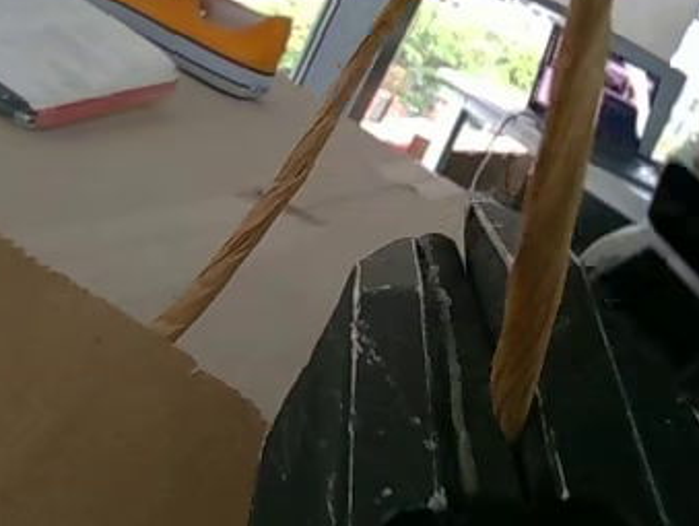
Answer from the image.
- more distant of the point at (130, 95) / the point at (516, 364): The point at (130, 95).
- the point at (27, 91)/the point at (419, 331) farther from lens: The point at (27, 91).
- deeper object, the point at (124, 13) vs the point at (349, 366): The point at (124, 13).
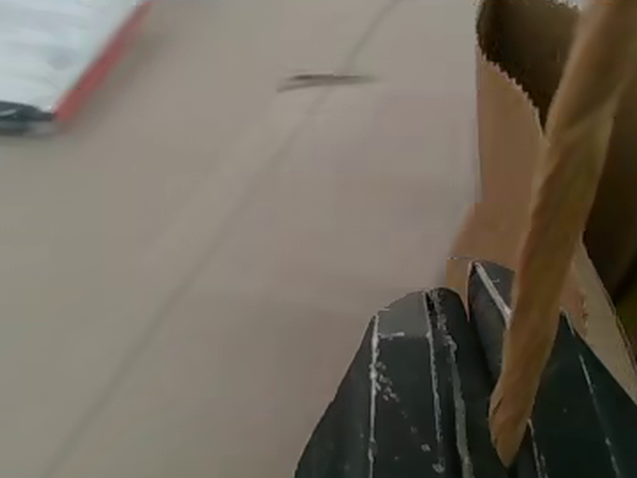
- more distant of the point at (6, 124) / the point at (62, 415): The point at (6, 124).
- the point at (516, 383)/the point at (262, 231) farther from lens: The point at (262, 231).
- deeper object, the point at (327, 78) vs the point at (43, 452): The point at (327, 78).
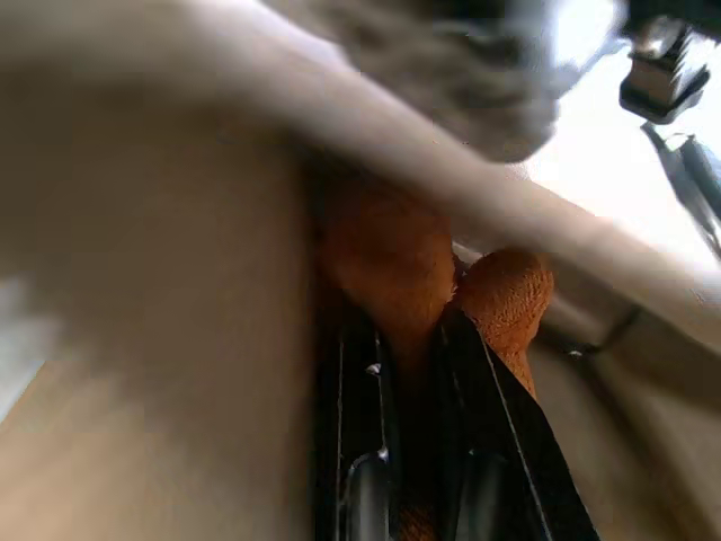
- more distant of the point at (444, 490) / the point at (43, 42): The point at (43, 42).
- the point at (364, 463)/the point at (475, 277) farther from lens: The point at (475, 277).
